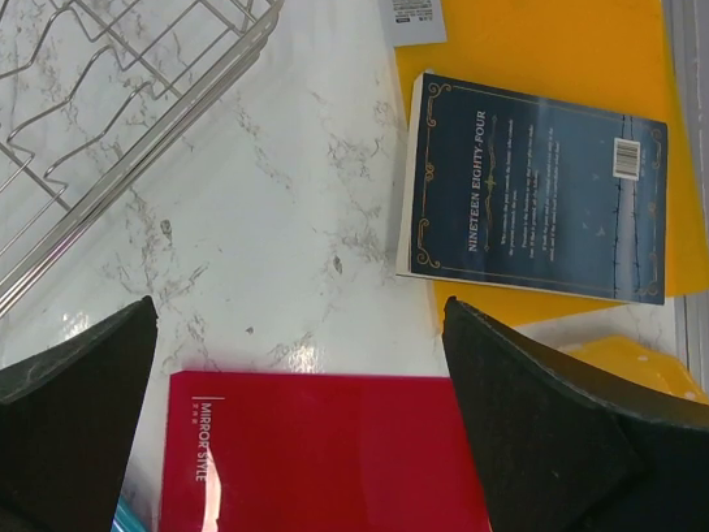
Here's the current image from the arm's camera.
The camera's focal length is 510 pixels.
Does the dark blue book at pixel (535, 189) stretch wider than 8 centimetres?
yes
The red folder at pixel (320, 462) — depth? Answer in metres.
0.363 metres
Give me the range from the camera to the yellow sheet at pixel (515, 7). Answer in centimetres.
40.4 centimetres
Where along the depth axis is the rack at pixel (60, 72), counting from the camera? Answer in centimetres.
37.2 centimetres
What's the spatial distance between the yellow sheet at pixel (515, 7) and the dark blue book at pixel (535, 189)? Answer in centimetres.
15.2 centimetres
